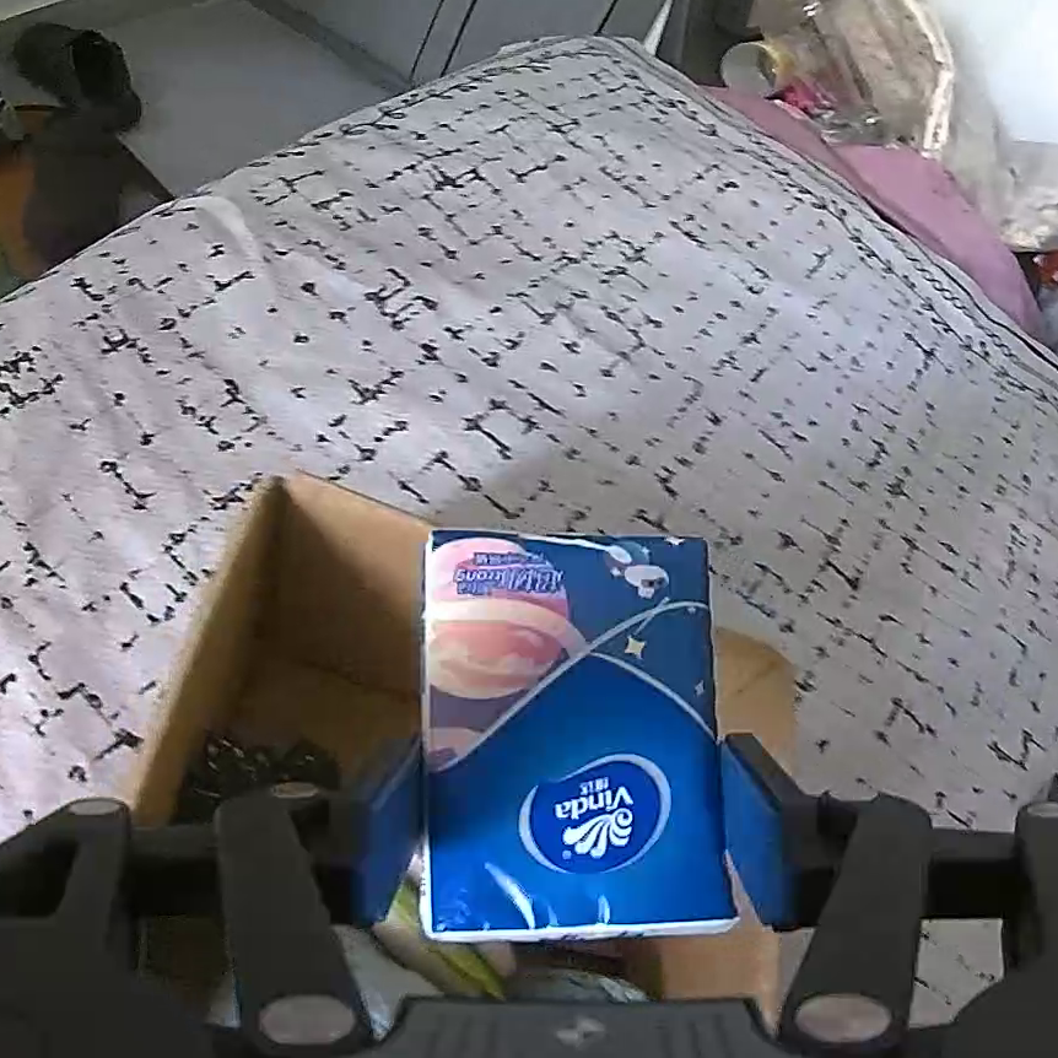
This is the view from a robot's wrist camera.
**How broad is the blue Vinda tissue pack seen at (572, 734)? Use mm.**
45 mm

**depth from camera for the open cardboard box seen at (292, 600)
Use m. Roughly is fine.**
0.26 m

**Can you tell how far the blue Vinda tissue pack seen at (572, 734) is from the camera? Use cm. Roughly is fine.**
13 cm

